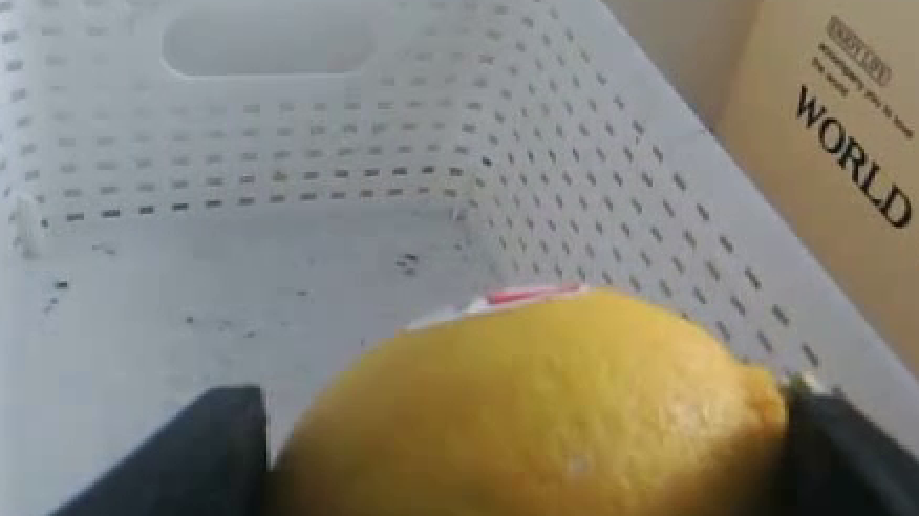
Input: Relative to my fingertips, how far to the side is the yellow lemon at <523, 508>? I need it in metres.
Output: 0.002 m to the left.
